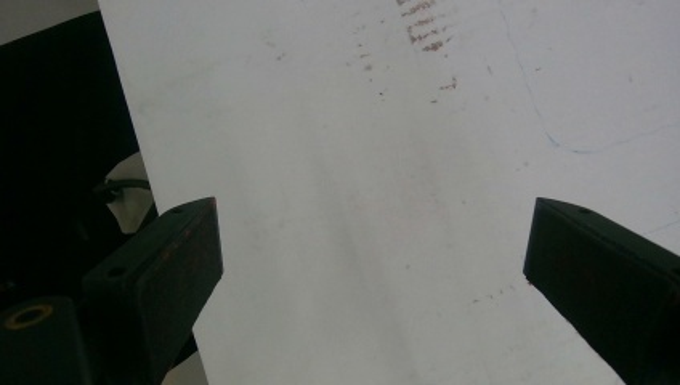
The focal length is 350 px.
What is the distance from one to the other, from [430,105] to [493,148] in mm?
59

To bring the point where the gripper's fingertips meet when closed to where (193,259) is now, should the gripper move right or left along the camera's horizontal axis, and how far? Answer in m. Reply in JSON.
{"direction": "left", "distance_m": 0.043}

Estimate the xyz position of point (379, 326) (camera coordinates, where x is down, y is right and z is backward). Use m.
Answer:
(0.100, 0.030, -0.260)

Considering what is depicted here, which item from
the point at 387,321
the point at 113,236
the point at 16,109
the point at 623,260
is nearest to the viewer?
the point at 623,260

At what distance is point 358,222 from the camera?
26.5cm

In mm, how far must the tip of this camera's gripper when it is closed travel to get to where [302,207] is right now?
157

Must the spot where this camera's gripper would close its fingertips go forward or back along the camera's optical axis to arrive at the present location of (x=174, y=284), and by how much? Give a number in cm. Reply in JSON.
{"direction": "back", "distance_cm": 4.1}

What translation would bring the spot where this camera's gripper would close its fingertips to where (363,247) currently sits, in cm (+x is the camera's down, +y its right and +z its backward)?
(3.6, 0.9, -15.1)

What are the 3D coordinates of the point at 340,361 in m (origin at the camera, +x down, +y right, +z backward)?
(0.126, 0.001, -0.258)

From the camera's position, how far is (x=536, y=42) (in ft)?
0.911

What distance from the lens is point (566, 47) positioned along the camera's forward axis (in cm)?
27.8

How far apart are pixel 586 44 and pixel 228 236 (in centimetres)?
32.2

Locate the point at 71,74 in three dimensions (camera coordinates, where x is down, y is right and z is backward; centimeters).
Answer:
(-13.4, -30.6, -39.5)

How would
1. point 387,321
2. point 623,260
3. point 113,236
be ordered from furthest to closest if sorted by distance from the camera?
point 113,236
point 387,321
point 623,260

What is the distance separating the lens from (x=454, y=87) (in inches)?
10.75

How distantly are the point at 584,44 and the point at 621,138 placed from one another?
0.267 feet

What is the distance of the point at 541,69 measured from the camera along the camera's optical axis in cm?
27.6

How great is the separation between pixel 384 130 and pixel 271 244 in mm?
122

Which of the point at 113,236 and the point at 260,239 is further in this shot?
the point at 113,236

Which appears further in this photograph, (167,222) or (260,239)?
(260,239)

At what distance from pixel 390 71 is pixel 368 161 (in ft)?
0.240

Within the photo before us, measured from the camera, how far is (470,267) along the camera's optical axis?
26.4 cm

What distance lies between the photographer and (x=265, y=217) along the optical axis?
264 millimetres

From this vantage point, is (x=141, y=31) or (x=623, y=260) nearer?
(x=623, y=260)

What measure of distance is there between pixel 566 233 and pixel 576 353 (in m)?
0.246

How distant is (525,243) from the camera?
266 mm

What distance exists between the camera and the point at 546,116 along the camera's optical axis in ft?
0.898
